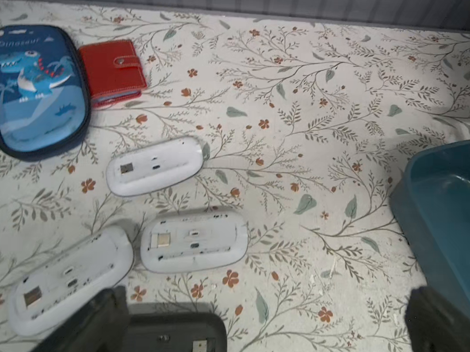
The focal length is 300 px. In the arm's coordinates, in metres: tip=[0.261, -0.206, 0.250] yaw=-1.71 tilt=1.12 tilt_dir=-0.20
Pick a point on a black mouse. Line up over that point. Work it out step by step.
Black mouse: pixel (169, 351)
Spot straight below the gripper: (230, 349)
Offset right in the picture: about -0.054 m
Offset up in the picture: about -0.004 m
Picture right, in the arm's axes = (cos(yaw), sin(yaw)) = (cos(-1.71), sin(-1.71)) = (-0.139, -0.990)
Picture up, in the arm's axes = (-sin(yaw), cos(yaw)) = (0.990, -0.139)
Move = offset right * picture right + offset up * picture up = -0.054 * (-0.139, -0.990) + (-0.004) * (0.990, -0.139) = (0.004, 0.054) m
New position = tip + move = (0.261, -0.206) + (0.004, 0.054) = (0.265, -0.152) m
Distance to move = sqrt(0.004^2 + 0.054^2) = 0.054 m
Lined up before the move (within 0.02 m)? 0.054 >= 0.02, so no
